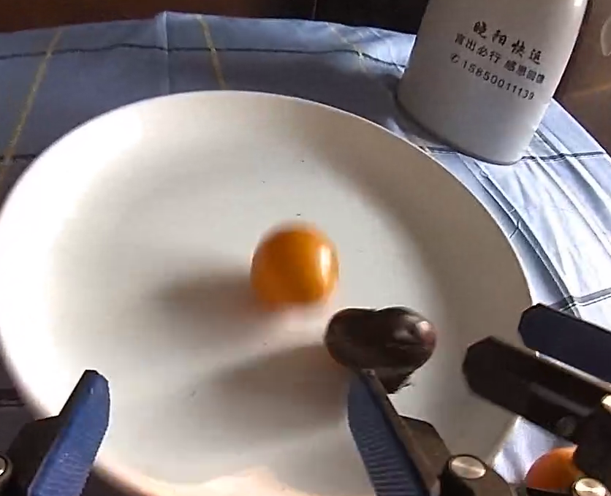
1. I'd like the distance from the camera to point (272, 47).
Roughly 16.8 inches from the viewpoint.
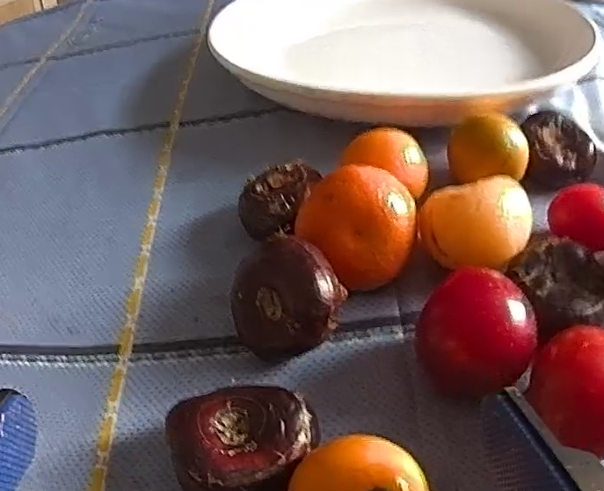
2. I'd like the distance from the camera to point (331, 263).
Roughly 7.4 inches from the viewpoint.
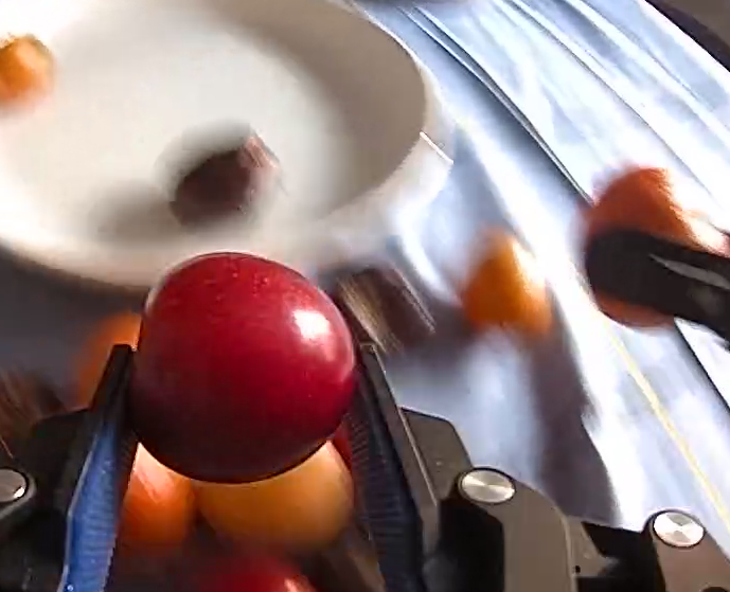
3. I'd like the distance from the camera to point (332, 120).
Roughly 12.8 inches from the viewpoint.
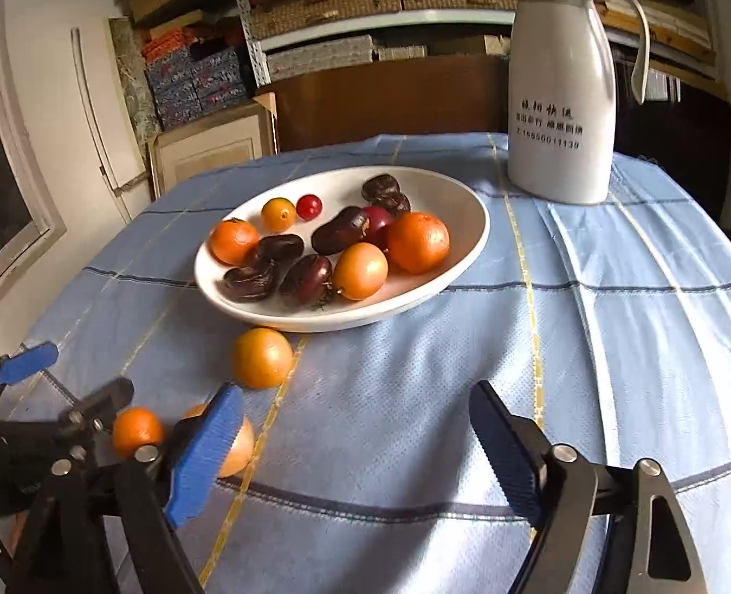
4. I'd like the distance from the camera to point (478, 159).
Roughly 17.3 inches from the viewpoint.
